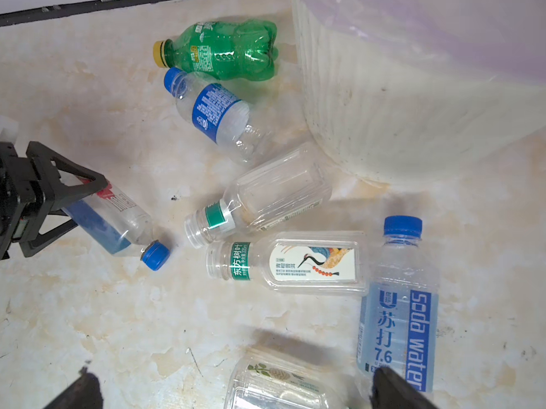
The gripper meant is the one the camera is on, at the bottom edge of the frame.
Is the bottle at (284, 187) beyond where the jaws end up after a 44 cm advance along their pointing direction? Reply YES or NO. NO
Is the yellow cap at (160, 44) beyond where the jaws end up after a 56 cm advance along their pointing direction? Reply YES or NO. NO
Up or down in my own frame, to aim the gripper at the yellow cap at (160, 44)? Up
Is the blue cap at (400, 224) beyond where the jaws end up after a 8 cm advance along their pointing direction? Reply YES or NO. YES
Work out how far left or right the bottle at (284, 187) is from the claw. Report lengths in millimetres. 55 mm to the right
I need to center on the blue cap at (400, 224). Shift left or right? Right
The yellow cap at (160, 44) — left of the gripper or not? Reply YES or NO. YES
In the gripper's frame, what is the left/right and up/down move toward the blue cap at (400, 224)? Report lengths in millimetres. 161 mm to the right, 32 mm down
